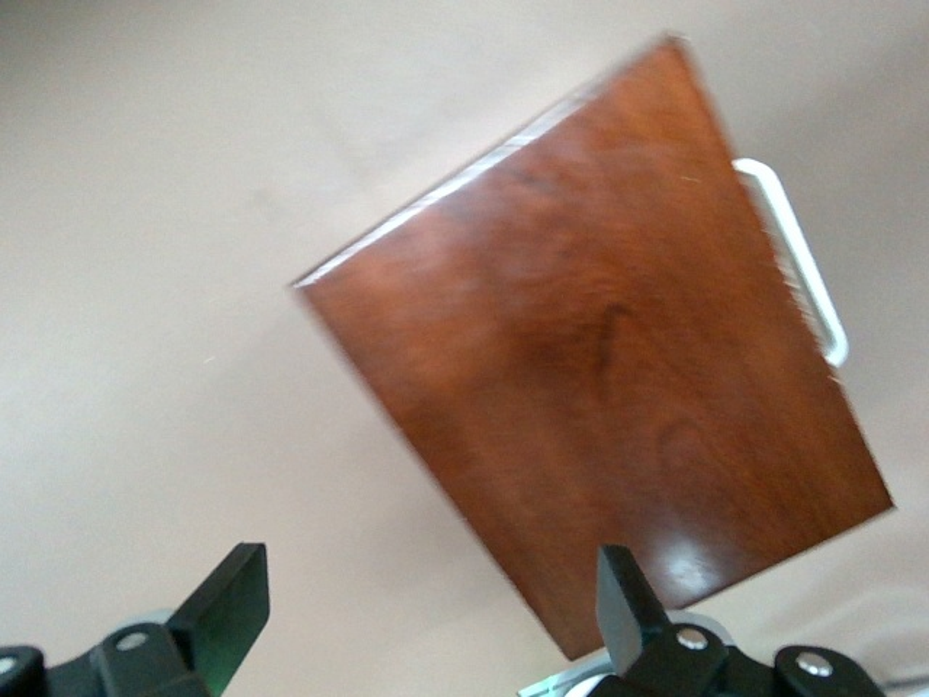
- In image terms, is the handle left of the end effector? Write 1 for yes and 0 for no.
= 0
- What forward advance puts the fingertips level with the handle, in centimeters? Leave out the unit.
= 22.6
